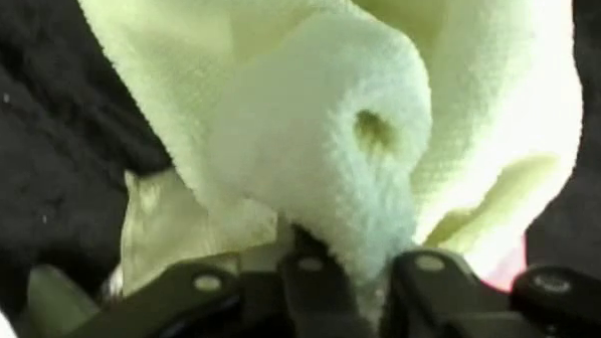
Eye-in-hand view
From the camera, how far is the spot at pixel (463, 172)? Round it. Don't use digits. sixteen centimetres
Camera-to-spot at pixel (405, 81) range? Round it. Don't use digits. fourteen centimetres
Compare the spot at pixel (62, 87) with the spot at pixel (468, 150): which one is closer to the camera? the spot at pixel (468, 150)
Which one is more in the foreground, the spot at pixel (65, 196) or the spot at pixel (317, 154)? the spot at pixel (317, 154)
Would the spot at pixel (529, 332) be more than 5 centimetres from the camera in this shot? yes
